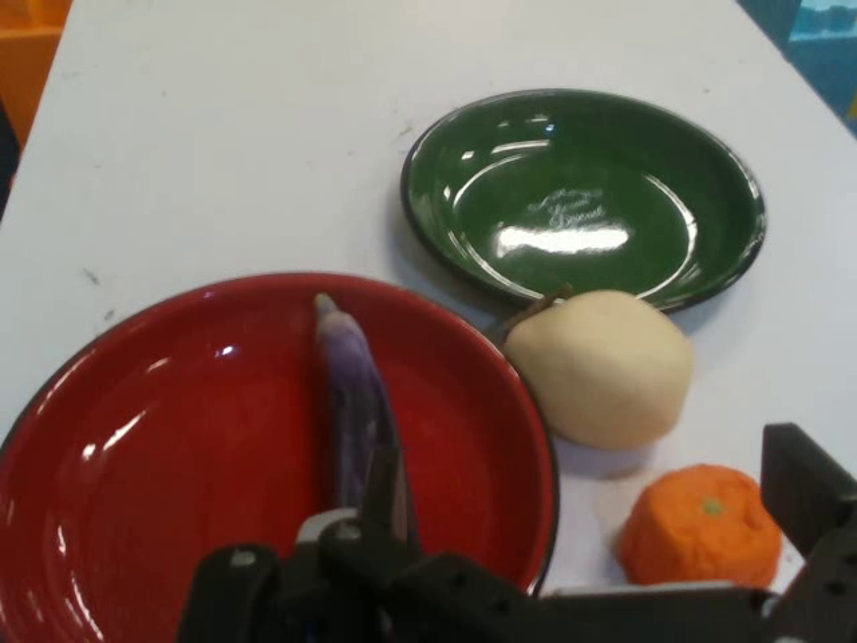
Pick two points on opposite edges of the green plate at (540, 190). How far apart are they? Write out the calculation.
True size ≈ 22.0 cm
Edge pixels: (402, 185), (763, 209)
Size in the image = √((763 - 402)² + (209 - 185)²) = 362 px
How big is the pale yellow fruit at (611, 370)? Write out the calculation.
True size ≈ 7.8 cm
Edge pixels: (569, 299), (653, 440)
Size in the image = √((653 - 569)² + (440 - 299)²) = 164 px
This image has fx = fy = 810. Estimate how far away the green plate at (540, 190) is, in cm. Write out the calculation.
Depth = focal length · true size / size in the image = 810 · 22.0 / 362 = 49.2 cm
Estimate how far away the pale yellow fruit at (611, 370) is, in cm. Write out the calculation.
Depth = focal length · true size / size in the image = 810 · 7.8 / 164 = 38.5 cm
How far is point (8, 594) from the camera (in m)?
0.324
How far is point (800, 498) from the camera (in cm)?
15.3
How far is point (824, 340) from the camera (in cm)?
46.6
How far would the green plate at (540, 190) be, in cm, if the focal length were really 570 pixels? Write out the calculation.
Depth = focal length · true size / size in the image = 570 · 22.0 / 362 = 34.6 cm
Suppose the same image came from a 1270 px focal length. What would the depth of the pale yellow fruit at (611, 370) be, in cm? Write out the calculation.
Depth = focal length · true size / size in the image = 1270 · 7.8 / 164 = 60.4 cm
